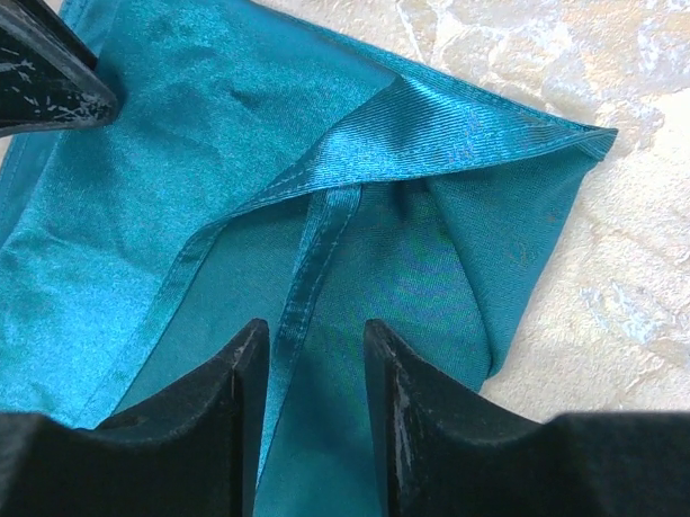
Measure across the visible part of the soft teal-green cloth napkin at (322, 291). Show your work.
True span ≈ 18.6 cm
Opposite edges: (3, 170), (502, 360)
Apparent span = √((502 - 3)² + (360 - 170)²) = 534 px
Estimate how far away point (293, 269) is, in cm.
15.9
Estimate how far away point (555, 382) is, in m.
0.15
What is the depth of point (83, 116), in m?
0.15
